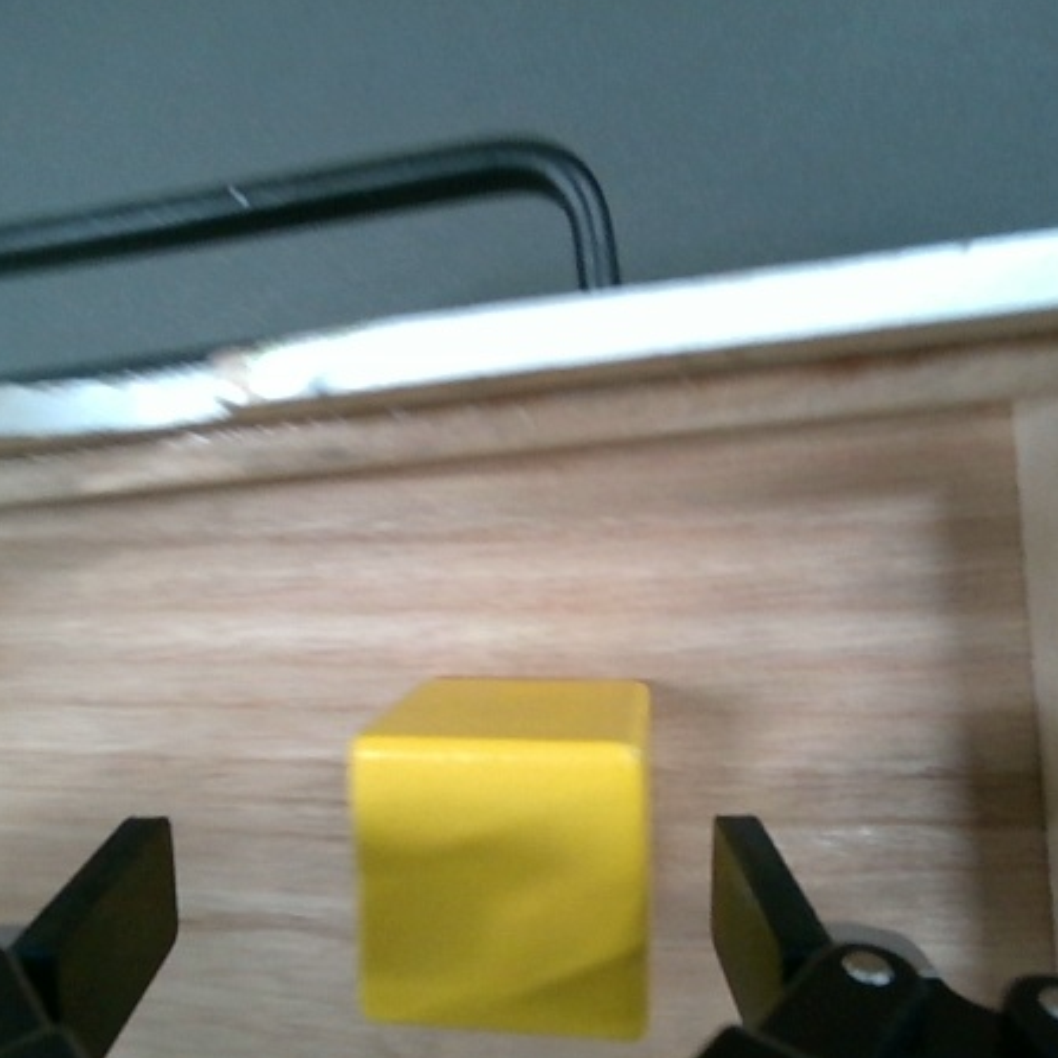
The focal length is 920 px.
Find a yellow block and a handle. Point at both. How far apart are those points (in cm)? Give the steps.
Yellow block: pixel (496, 788), depth ≈ 14.1 cm
Handle: pixel (504, 164), depth ≈ 15.6 cm
Gap in the image plane ≈ 10.2 cm
Depth gap = 15.6 − 14.1 = 1.5 cm
Straight-line distance = √(gap in the image plane² + depth gap²) = √(10.2² + 1.5²) = 10.3 cm
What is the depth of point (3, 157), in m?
0.320
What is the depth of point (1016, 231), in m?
0.274
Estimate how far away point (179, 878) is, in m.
0.213
